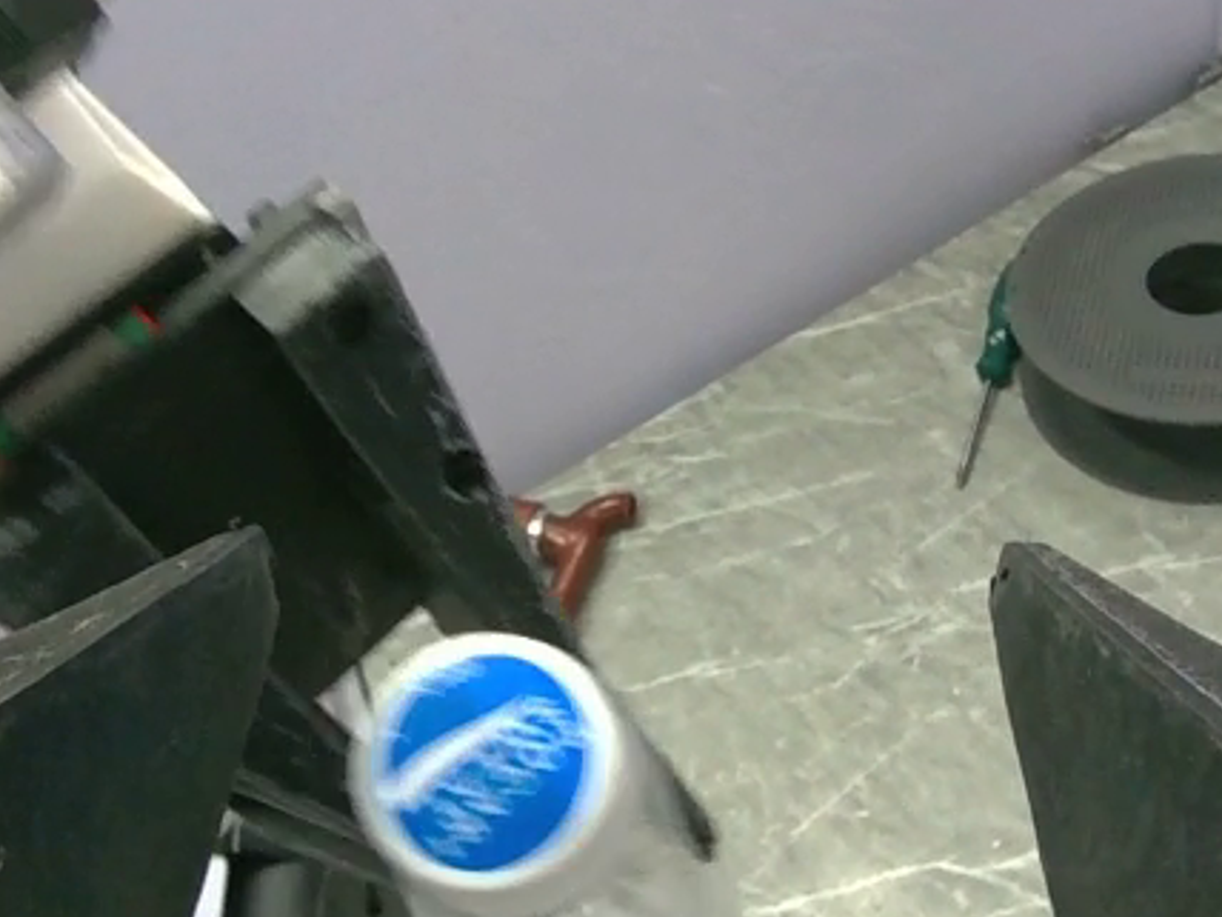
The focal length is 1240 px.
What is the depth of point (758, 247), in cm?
78.6
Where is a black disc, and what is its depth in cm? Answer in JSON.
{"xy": [1217, 278], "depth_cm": 65.8}
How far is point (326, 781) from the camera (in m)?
0.198
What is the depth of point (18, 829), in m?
0.093
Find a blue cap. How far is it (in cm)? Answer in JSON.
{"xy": [486, 755], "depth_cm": 14.0}
